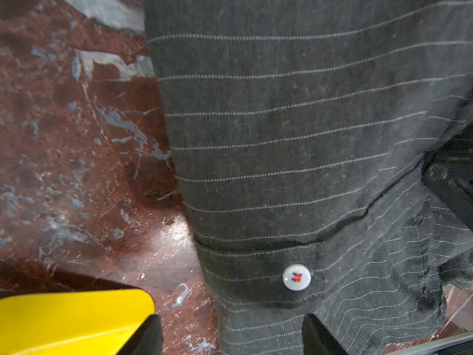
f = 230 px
How wide does the hand have to open to take the white button, in millimeters?
14 mm.
For the white button and the striped shirt, whose distance to the camera is larger?
[A] the striped shirt
[B] the white button
B
Work out how far the yellow scoop is from the camera's viewpoint.
[A] 145 mm
[B] 60 mm
[C] 93 mm
[D] 226 mm
C
